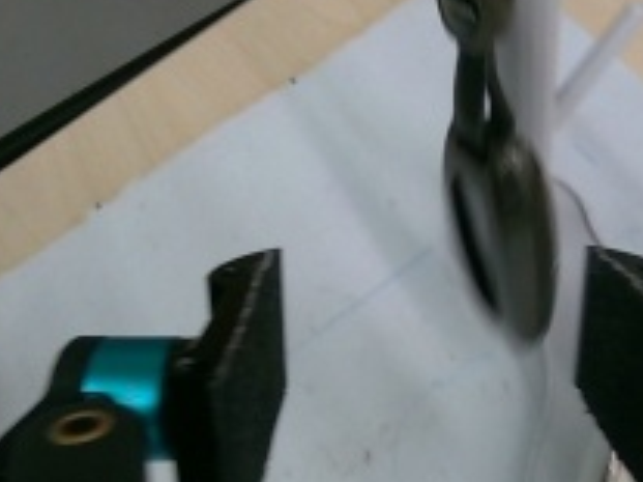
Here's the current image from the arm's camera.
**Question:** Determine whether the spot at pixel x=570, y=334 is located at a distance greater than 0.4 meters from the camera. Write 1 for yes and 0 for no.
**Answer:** 0

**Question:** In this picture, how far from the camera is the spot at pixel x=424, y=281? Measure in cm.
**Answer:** About 30.2 centimeters.

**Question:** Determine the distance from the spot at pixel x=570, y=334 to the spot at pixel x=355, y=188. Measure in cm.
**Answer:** About 12.5 centimeters.

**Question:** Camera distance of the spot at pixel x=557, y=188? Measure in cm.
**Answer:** About 29.5 centimeters.

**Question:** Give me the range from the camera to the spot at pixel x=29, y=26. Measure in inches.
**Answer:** About 52.7 inches.

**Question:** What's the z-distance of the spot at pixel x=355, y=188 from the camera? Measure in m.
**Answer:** About 0.333 meters.

